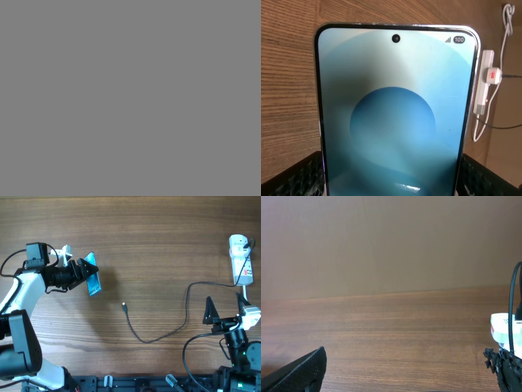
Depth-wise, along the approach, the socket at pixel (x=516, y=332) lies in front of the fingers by seven inches.
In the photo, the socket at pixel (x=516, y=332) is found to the right of the gripper.
